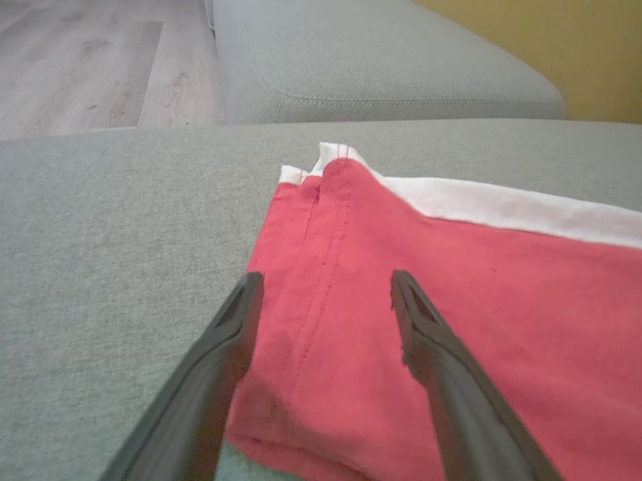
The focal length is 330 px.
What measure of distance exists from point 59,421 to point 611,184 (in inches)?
13.93

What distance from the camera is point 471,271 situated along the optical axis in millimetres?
148

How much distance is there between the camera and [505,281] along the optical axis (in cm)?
14.6

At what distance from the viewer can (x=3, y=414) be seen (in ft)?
0.330

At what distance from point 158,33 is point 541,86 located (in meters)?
1.739

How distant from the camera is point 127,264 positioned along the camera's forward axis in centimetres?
14.8

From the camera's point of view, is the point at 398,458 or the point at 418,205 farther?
the point at 418,205

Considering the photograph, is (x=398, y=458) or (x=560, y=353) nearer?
(x=398, y=458)

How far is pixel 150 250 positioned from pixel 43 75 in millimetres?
1498

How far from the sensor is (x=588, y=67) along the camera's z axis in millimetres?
564

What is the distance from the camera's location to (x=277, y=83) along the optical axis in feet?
1.477

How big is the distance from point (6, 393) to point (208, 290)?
0.075m

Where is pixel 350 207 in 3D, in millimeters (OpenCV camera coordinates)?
(15, -16, 164)

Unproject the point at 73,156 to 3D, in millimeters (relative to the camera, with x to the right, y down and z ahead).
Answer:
(-166, -56, 219)

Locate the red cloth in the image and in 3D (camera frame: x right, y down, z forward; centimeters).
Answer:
(533, 348), at (8.2, 4.2, 12.2)

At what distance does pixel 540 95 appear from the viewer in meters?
0.530

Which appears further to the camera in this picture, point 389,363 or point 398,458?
point 389,363

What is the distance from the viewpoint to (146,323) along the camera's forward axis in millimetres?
128
